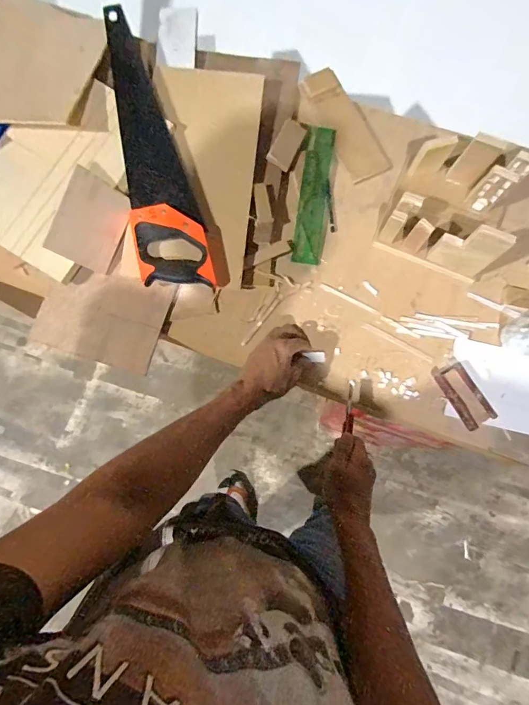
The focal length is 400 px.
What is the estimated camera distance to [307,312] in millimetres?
630

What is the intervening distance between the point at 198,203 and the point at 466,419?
52.1cm

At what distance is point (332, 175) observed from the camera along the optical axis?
677 mm

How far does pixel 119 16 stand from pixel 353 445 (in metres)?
0.759

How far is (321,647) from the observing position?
1.072 ft

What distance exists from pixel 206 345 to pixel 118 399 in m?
0.799

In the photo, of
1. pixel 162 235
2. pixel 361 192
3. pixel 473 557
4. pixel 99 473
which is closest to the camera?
pixel 99 473

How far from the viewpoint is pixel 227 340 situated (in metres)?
0.621

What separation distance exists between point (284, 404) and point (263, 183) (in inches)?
33.13

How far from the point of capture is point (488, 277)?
0.656m

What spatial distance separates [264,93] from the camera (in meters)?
0.689

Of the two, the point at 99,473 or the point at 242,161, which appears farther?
the point at 242,161

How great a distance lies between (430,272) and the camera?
66.1cm

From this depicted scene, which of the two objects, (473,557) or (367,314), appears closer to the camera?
(367,314)

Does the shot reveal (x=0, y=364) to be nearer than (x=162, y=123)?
No

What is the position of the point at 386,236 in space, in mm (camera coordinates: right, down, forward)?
(196, -186, 640)

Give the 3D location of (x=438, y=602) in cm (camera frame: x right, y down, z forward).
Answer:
(52.4, 75.5, 117.5)

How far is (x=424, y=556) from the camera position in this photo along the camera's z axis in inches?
47.88

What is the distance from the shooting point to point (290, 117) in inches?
27.04

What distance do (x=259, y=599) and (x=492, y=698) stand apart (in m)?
1.295

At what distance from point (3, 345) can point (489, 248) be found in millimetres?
1411

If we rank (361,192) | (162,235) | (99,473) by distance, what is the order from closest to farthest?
(99,473) → (162,235) → (361,192)

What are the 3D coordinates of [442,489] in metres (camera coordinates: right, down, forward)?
(0.581, 0.448, 1.281)
